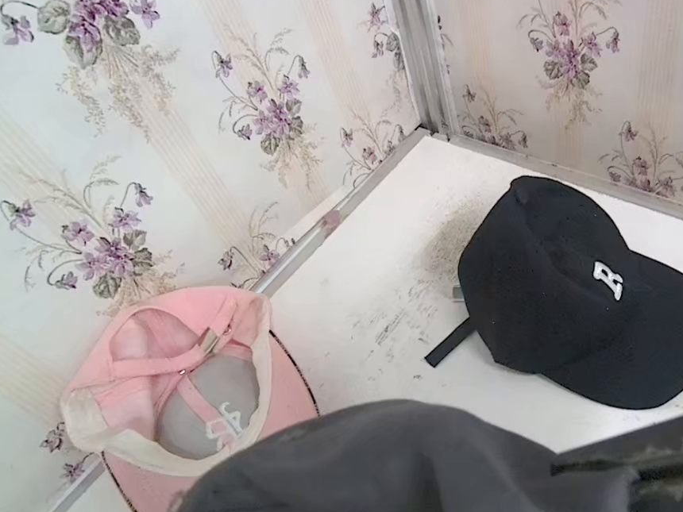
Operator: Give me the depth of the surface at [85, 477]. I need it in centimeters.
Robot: In camera coordinates, the surface at [85, 477] has a depth of 60.9cm.
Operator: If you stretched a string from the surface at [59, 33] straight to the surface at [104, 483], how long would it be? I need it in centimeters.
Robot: Straight-line distance, the surface at [59, 33] to the surface at [104, 483]: 37.3cm.
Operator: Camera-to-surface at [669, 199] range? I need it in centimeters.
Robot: The surface at [669, 199] sits 61.2cm from the camera.
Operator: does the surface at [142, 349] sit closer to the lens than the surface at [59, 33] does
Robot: no
